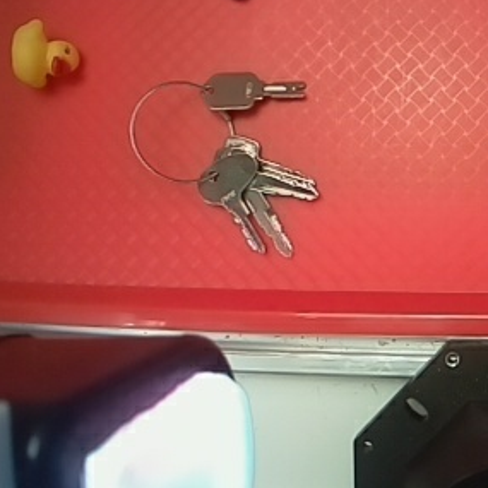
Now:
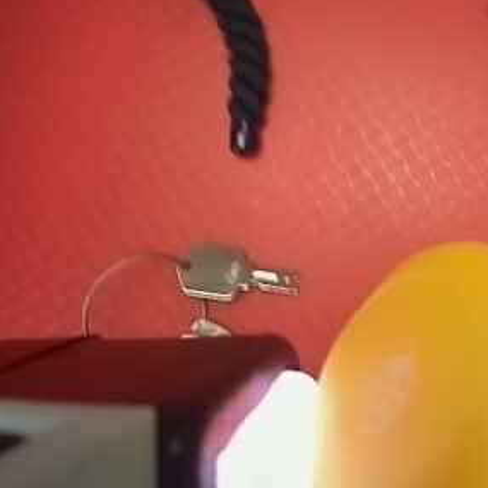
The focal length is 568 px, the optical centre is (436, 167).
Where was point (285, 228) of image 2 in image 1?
[284, 49]
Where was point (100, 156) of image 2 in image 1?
[124, 26]
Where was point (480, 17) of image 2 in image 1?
out of view
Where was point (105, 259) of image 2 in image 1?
[143, 106]
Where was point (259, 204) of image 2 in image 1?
[259, 34]
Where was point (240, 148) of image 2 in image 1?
out of view
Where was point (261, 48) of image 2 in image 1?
out of view
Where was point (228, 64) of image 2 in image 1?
out of view
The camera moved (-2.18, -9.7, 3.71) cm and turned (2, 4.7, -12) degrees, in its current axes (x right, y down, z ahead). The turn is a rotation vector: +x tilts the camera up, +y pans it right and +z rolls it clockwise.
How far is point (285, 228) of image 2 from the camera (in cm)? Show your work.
Match in image 1: (284, 49)
Lens distortion: small
With the camera's turn undone = (284, 49) rotated by (-2, -4.7, 12) degrees = (261, 33)
Shift in y = 33 - 228 = -195 px
Pixels from centre = 33 - 167 = -134 px
Depth = (focal length * move down - pixels from centre * move ahead) / shift = (568 * (-9.7) - (-134) * 3.71) / (-195) = (-5509.6 - (-497.14)) / (-195) = -5012.46 / (-195) = 25.7 cm
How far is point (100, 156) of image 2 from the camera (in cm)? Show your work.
Match in image 1: (124, 26)
Lens distortion: too large to triangulate
Depth by eye ≈ 25.1 cm
